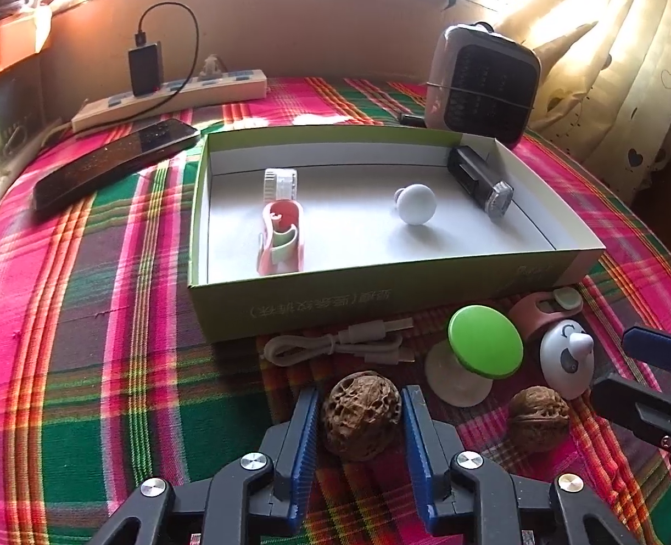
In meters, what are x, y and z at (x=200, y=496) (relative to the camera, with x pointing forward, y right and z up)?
(0.064, -0.034, -0.053)

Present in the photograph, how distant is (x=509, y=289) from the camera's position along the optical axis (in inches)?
6.74

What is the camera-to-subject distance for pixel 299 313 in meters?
0.135

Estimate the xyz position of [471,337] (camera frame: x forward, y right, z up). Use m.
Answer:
(0.118, 0.051, -0.024)

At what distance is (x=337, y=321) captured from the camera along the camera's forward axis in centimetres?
14.8

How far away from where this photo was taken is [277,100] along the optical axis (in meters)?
0.374

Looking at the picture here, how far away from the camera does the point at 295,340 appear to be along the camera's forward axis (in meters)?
0.129

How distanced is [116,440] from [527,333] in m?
0.193

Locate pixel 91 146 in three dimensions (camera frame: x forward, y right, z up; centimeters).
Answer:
(28.7, -27.3, 14.9)

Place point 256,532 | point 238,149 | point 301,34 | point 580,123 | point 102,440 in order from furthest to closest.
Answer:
point 580,123 > point 301,34 > point 238,149 > point 102,440 > point 256,532

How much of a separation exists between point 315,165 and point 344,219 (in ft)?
0.224

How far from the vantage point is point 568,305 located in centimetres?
14.8

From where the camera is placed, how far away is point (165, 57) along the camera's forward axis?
1.350 ft

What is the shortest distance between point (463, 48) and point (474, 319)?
27.5 centimetres

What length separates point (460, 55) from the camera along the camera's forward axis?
259 mm

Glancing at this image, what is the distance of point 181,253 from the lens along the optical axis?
6.91 inches

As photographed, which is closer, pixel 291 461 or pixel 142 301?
pixel 291 461

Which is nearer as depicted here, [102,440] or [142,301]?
[102,440]

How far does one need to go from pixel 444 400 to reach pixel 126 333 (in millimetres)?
149

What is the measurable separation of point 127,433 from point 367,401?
3.84 inches

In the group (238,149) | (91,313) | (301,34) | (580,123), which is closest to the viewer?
(91,313)

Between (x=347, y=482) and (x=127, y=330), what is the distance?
0.120 metres

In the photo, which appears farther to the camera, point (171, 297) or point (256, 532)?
point (171, 297)
